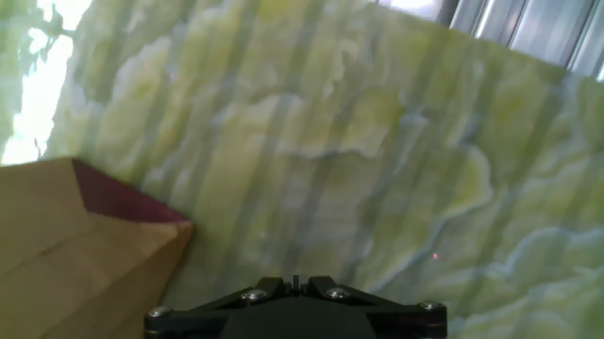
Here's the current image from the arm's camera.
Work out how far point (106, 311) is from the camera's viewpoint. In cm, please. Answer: The camera is 20.2 cm from point (106, 311).
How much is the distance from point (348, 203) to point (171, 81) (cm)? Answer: Looks like 14.5 cm.
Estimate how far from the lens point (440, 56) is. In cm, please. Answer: 27.1 cm from the camera.
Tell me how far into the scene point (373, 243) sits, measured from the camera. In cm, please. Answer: Roughly 28.8 cm from the viewpoint.
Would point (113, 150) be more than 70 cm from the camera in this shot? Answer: no
